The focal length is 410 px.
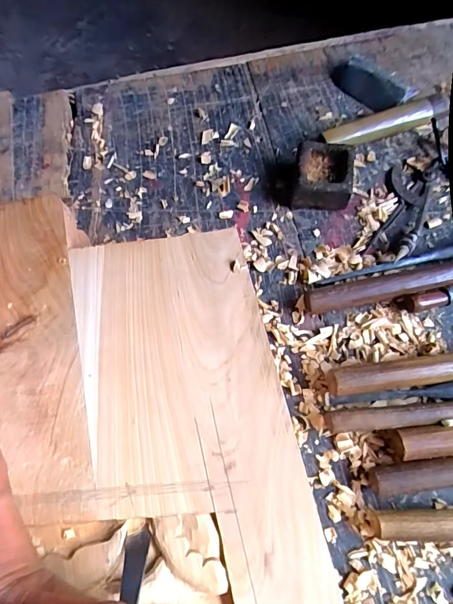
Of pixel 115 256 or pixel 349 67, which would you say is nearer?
pixel 115 256

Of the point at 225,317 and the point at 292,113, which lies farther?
the point at 292,113

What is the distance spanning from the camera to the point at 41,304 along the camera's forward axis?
24.9 centimetres

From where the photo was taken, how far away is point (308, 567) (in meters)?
0.195

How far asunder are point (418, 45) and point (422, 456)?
0.382 m

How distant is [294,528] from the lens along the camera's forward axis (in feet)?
0.662

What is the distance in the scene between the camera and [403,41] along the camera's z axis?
0.406 m

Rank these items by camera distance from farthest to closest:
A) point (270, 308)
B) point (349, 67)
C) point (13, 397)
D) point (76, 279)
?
point (349, 67) > point (270, 308) > point (76, 279) > point (13, 397)

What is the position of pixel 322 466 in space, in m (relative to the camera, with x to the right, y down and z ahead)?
(0.062, 0.107, 0.268)

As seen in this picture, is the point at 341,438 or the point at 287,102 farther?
the point at 287,102

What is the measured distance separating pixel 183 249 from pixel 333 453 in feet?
0.544

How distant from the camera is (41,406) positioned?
0.228 meters

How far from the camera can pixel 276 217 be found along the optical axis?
34.0cm

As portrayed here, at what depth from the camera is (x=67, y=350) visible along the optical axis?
23.7cm

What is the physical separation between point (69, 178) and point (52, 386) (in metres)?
0.207

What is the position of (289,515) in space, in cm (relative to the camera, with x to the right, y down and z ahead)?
(3.1, 10.6, 20.4)

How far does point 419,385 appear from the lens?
269mm

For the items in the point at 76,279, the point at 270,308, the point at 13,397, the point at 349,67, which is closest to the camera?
the point at 13,397

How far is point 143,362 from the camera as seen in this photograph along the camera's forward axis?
0.767ft

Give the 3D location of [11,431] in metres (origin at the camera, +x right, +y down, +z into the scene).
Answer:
(-0.116, 0.070, 0.222)

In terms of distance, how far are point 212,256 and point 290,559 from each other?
0.170m

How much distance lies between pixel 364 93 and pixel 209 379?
311mm

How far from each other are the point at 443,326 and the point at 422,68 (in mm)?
260
